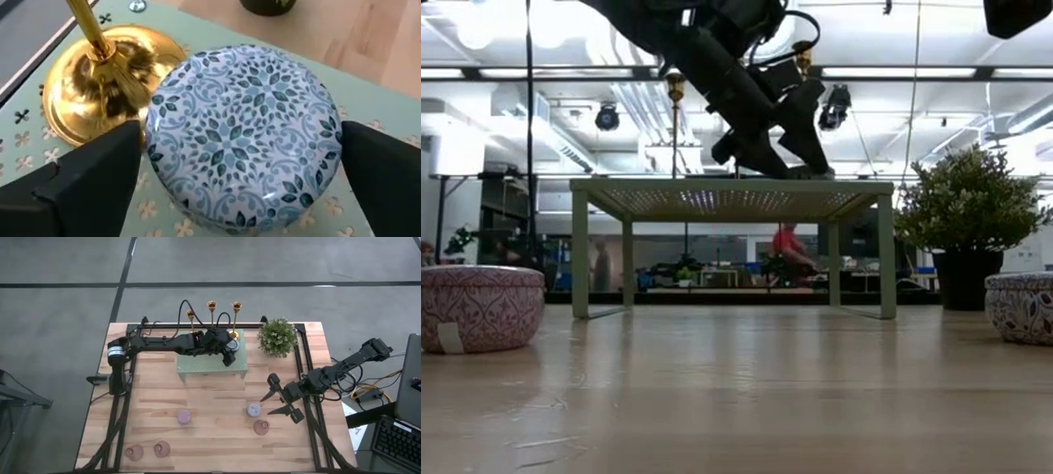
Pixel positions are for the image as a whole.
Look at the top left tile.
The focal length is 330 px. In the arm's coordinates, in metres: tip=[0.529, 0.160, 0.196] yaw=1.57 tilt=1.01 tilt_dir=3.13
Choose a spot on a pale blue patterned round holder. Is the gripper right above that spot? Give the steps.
Pale blue patterned round holder: at (240, 140)
Where the gripper would land: (243, 134)
Offset right in the image: about -0.002 m
Offset up in the image: about -0.008 m
Image right, in the arm's axes = (cos(yaw), sin(yaw)) = (cos(1.57), sin(1.57)) = (0.001, 1.000)
Image up, in the arm's axes = (-sin(yaw), cos(yaw)) = (-1.000, 0.001)
Move = offset right * image right + offset up * image up = -0.002 * (0.001, 1.000) + (-0.008) * (-1.000, 0.001) = (0.008, -0.002) m
Target = tip + move = (0.529, 0.160) + (0.008, -0.002) = (0.537, 0.158) m
Distance to move = sqrt(0.008^2 + (-0.002)^2) = 0.008 m
Lined up (within 0.02 m)? 0.008 < 0.02, so yes
